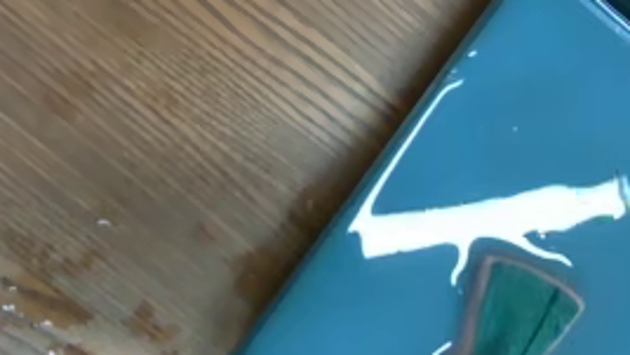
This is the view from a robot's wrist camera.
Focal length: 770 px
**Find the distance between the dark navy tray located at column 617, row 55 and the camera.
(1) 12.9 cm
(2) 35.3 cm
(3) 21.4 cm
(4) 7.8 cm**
(2) 35.3 cm

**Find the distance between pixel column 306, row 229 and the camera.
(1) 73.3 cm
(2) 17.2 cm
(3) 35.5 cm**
(3) 35.5 cm

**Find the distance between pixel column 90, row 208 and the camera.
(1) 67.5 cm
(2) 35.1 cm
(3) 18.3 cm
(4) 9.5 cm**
(2) 35.1 cm

